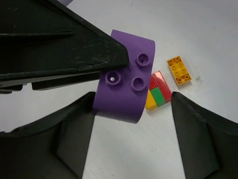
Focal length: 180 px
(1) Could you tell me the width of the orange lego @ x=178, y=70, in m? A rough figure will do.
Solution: 0.03 m
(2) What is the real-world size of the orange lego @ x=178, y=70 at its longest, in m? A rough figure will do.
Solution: 0.06 m
